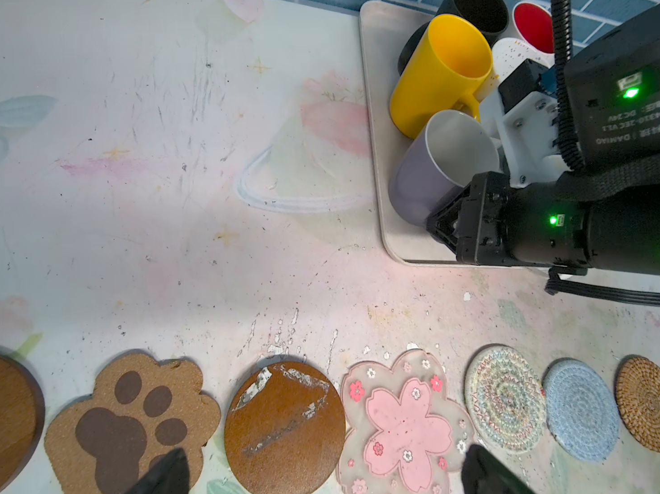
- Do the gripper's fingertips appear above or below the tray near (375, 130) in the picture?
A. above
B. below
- B.
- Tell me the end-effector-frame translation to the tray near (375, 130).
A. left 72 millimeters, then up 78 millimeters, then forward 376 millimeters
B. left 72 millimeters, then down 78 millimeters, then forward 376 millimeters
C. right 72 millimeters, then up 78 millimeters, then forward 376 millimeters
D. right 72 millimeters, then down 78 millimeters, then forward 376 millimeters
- C.
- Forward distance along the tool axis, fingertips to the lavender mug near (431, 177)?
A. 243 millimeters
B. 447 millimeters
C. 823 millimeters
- A.
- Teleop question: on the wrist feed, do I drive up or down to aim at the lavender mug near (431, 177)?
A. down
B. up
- B.
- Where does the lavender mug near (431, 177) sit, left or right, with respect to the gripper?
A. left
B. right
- B.
